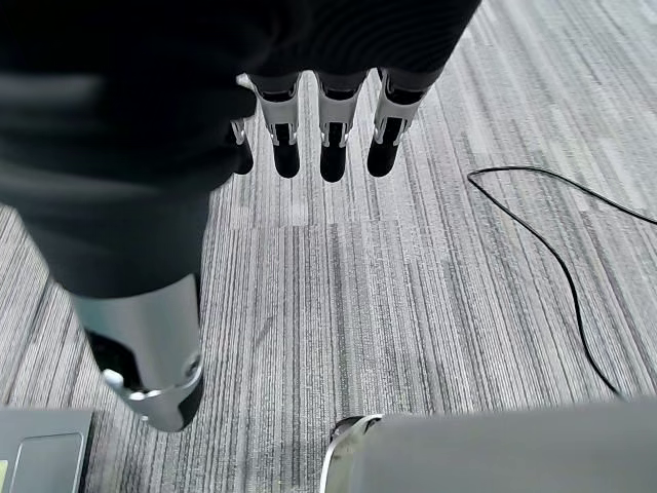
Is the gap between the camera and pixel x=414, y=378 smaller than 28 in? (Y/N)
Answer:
Y
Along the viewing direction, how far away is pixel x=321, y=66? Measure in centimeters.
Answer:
7 cm
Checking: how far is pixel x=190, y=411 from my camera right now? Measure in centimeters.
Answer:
9 cm
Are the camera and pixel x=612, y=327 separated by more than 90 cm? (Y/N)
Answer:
N
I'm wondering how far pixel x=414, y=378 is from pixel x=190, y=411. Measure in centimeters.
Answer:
41 cm
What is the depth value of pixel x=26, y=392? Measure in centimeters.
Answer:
46 cm
